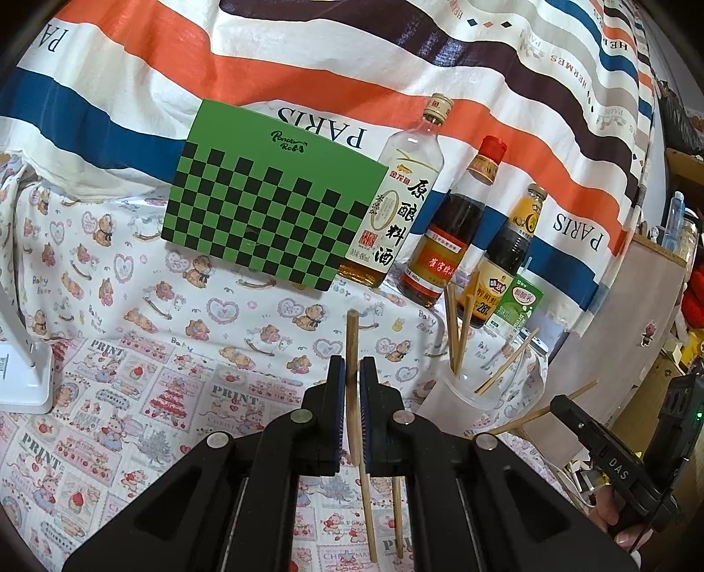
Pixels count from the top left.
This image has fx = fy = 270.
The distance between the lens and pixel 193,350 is 29 cm.
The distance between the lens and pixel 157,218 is 22 cm.
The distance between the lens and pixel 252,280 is 26 cm.
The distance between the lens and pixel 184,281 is 25 cm.
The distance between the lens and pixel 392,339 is 34 cm.
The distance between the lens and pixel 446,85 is 28 cm.
